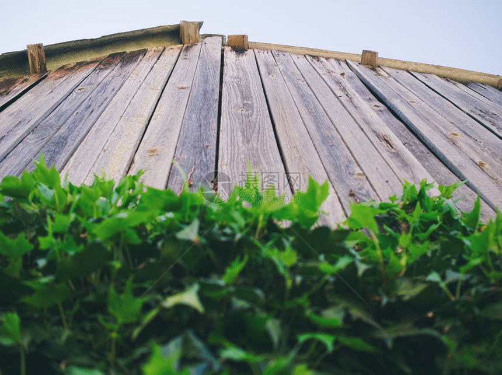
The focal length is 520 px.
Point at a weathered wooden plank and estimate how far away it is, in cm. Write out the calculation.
Location: (295, 137)
Opposite edges: (256, 49), (333, 224)
Size in the image = sqrt((333 - 256)^2 + (224 - 49)^2) = 191 px
Actual size: about 67.8 cm
Distance = focal length * actual size / size in the image = 520 * 67.8 / 191 = 184.6 cm
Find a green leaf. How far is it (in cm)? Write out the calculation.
Location: (125, 304)
Opposite edges: (112, 286), (133, 321)
Size in the image = sqrt((133 - 112)^2 + (321 - 286)^2) = 41 px
Actual size: about 7.2 cm
Distance = focal length * actual size / size in the image = 520 * 7.2 / 41 = 91.3 cm
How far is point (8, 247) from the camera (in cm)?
98.2
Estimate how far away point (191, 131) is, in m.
1.840
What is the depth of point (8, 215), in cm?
110.7
